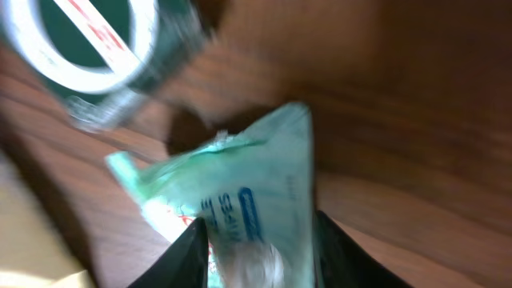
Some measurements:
**Question:** how far ahead along the gripper direction is the mint-green crinkled plastic packet
Use cm.
**Answer:** 0.8 centimetres

**Question:** Which vertical way does the arm shift, in its camera's picture, to aim straight at the mint-green crinkled plastic packet?
**Answer:** up

